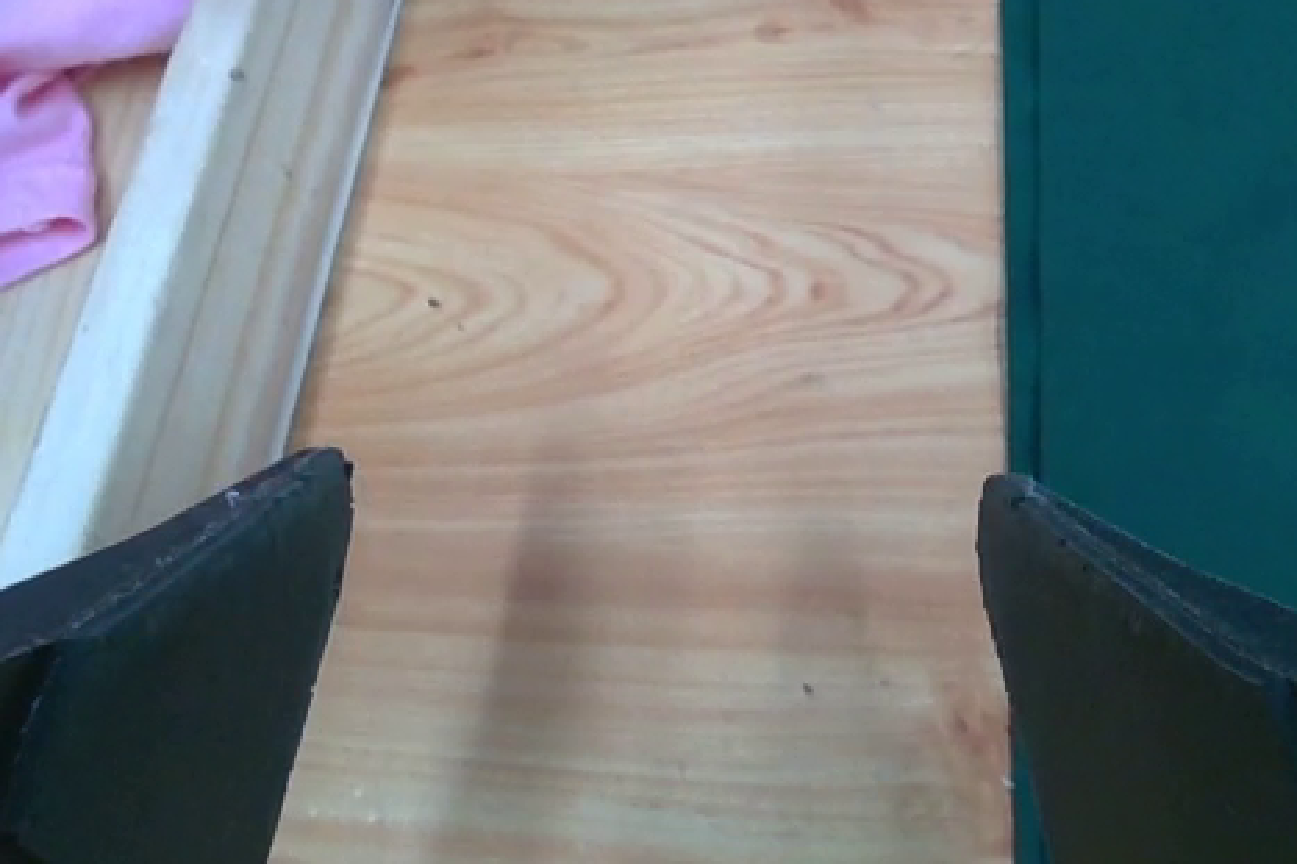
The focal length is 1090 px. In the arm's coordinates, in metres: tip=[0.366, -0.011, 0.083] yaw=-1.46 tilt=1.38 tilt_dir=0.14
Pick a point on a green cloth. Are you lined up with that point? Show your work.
Green cloth: pixel (1276, 229)
Spot straight below the gripper: (714, 621)
Gap right in the image: about 0.116 m
Gap up in the image: about 0.077 m
Image right, in the arm's axes = (cos(yaw), sin(yaw)) = (cos(-1.46), sin(-1.46)) = (0.111, -0.994)
Image up, in the arm's axes = (-sin(yaw), cos(yaw)) = (0.994, 0.111)
Move = gap right * image right + gap up * image up = 0.116 * (0.111, -0.994) + 0.077 * (0.994, 0.111) = (0.089, -0.107) m
Target = tip + move = (0.366, -0.011) + (0.089, -0.107) = (0.455, -0.118) m
Length of the move = sqrt(0.089^2 + (-0.107)^2) = 0.139 m
Lined up (within 0.02 m)? 0.139 >= 0.02, so no
